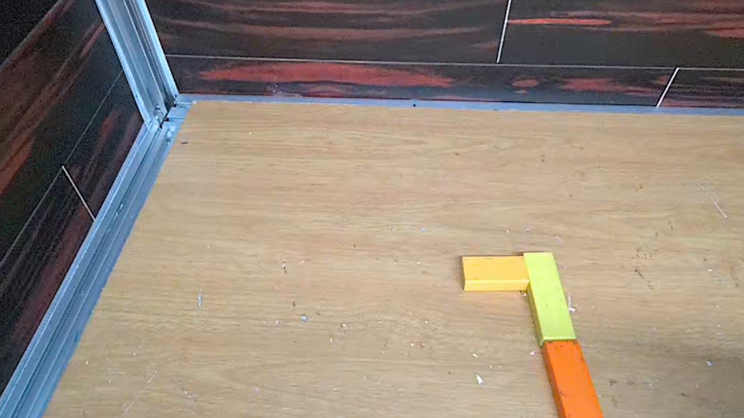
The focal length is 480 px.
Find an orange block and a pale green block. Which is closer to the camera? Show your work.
Orange block: pixel (576, 396), depth ≈ 38.0 cm
Pale green block: pixel (547, 288), depth ≈ 43.9 cm
Depths: 38.0 < 43.9
Answer: orange block
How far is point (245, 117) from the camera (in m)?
0.62
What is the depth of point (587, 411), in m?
0.37
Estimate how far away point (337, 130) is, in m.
0.59
